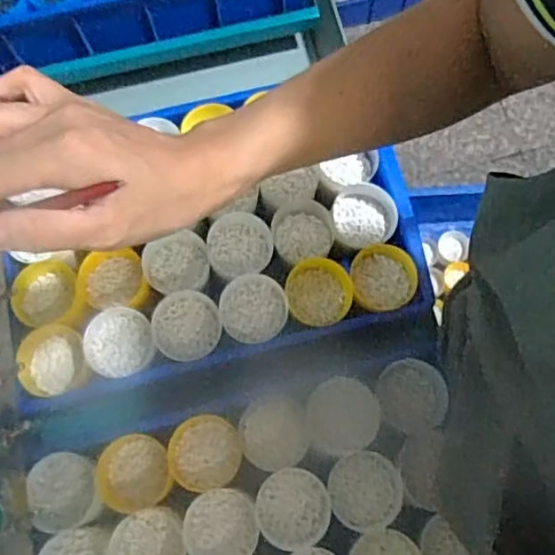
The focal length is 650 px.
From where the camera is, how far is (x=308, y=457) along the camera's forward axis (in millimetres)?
594

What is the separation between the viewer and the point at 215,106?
64.9 centimetres

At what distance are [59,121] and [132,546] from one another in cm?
41.0

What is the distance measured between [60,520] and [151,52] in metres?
0.527

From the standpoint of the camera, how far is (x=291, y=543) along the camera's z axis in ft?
1.894

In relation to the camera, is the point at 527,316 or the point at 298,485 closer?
the point at 527,316

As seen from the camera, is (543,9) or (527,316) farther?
(527,316)

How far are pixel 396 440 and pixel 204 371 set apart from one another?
0.182 m

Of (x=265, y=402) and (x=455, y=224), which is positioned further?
(x=455, y=224)

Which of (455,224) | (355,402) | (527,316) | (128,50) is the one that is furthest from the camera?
(455,224)

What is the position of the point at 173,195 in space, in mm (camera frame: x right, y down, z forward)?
(-52, -42, 324)

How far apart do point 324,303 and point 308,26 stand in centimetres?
38.6

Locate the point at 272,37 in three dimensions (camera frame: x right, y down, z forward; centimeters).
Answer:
(-0.6, -30.9, 80.7)

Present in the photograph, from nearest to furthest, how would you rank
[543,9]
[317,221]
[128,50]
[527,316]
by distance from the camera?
[543,9] < [527,316] < [317,221] < [128,50]

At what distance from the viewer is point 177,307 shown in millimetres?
632

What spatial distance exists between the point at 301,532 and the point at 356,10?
1.198m

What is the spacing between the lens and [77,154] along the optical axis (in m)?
0.294

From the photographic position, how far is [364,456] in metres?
0.590

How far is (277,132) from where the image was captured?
34.7 centimetres

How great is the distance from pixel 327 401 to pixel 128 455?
0.607ft

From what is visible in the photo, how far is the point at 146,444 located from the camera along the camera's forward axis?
600 millimetres

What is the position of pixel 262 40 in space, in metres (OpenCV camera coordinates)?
(-0.018, -0.306, 0.809)

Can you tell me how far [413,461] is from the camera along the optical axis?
0.579 m
